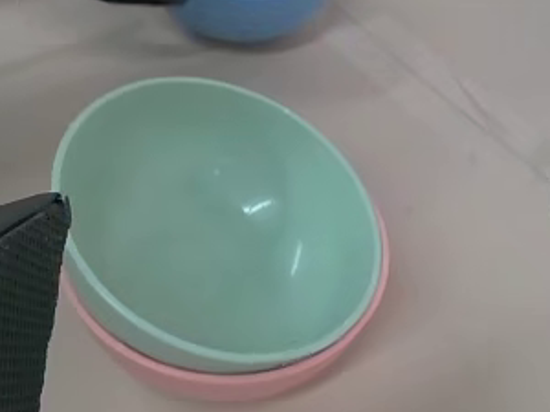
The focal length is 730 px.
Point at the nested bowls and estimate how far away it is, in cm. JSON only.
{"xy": [217, 215], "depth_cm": 34.5}
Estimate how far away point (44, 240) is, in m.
0.090
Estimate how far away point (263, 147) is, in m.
0.344
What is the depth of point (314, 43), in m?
0.473
